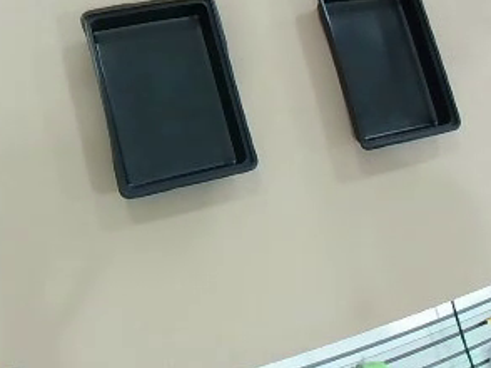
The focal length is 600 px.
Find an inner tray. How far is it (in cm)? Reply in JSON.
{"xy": [167, 87], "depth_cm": 60.7}
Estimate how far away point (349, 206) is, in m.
0.64
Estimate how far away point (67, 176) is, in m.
0.58
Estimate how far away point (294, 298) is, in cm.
61.4
